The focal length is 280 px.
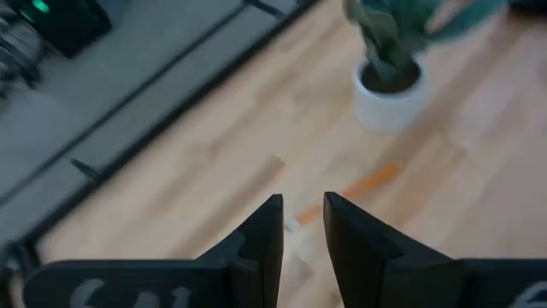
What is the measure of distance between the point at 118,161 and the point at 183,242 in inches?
7.93

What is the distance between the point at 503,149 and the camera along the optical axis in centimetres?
36.4

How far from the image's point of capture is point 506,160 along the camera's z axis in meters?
0.357

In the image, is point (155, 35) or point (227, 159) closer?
point (227, 159)

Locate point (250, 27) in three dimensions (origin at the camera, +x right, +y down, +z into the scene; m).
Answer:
(-0.181, -0.924, 1.973)

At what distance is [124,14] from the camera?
243.7 cm

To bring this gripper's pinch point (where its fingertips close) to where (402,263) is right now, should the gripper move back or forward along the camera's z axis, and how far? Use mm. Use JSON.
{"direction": "back", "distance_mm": 54}

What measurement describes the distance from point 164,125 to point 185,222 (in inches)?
7.59

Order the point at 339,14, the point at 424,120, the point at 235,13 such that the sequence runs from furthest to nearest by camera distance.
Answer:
the point at 235,13 → the point at 339,14 → the point at 424,120

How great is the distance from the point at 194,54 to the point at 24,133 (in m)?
1.338

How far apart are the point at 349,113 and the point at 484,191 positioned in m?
0.207

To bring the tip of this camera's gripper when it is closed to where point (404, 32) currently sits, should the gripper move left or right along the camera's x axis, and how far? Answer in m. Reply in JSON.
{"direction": "right", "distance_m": 0.122}

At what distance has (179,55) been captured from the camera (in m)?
1.997

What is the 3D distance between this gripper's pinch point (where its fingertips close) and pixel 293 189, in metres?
0.295

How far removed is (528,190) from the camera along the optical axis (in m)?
0.336

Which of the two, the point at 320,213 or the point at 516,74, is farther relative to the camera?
the point at 516,74

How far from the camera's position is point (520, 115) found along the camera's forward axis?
0.380 m

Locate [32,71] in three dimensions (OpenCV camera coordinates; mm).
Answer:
(-1994, -700, 2239)

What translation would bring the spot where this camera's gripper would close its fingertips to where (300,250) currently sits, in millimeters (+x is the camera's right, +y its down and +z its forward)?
(22, 103, 252)

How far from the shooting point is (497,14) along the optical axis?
0.469m

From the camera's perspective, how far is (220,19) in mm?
2099

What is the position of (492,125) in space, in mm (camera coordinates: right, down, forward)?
(302, -44, 382)

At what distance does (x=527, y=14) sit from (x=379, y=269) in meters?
0.615

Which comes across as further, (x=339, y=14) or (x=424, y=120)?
(x=339, y=14)

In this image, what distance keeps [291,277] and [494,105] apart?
375 mm

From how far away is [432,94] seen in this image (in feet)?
1.396

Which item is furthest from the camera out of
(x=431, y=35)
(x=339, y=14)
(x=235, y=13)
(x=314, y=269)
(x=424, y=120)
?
(x=235, y=13)
